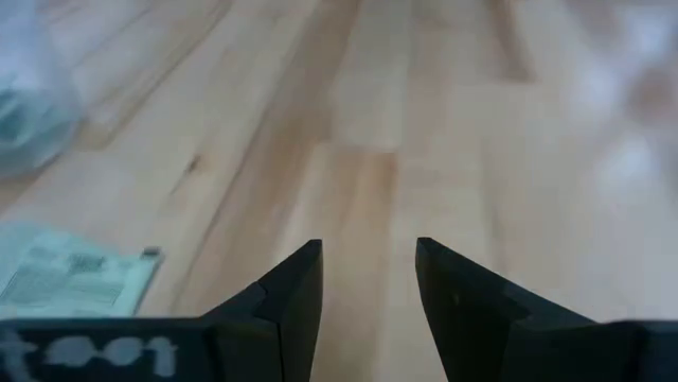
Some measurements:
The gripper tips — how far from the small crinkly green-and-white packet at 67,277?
5.0 inches

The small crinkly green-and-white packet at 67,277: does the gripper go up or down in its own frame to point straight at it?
down

